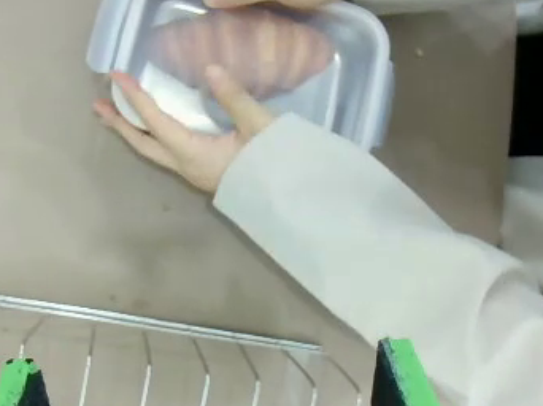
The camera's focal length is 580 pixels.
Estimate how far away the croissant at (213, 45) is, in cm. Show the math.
True size ≈ 13.3 cm
Edge pixels: (153, 35), (325, 65)
Size in pixels = √((325 - 153)² + (65 - 35)²) = 175 px
Distance = focal length · true size / size in pixels = 580 · 13.3 / 175 = 44.1 cm
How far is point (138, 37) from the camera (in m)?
0.400
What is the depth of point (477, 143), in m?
0.499
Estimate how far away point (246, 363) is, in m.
0.465
